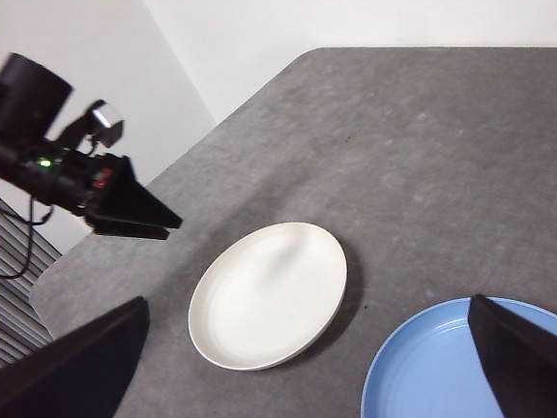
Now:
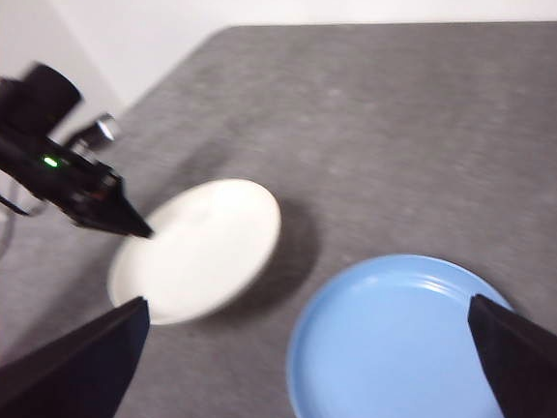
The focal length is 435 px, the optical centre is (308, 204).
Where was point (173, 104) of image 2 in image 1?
[259, 122]
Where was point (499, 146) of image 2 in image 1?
out of view
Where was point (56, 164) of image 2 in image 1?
moved
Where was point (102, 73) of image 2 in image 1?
[195, 89]
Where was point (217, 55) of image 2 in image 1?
[304, 76]
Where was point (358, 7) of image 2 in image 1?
[452, 29]
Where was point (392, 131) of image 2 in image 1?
[484, 160]
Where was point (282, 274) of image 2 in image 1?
[359, 302]
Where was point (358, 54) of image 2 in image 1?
[449, 78]
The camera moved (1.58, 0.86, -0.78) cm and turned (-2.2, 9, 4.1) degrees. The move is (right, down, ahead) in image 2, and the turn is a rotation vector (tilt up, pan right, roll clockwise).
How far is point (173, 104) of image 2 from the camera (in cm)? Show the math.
Match in image 1: (259, 122)
Lens distortion: small
With the camera's turn undone = (259, 122) rotated by (2.2, -9, -4.1) degrees = (181, 108)
Disparity in x = 181 − 173 = 8 px, too small to triangulate
Depth ≈ 82.7 cm
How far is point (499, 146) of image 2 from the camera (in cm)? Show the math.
Match in image 1: out of view, so can't triangulate
Depth ≈ 52.5 cm
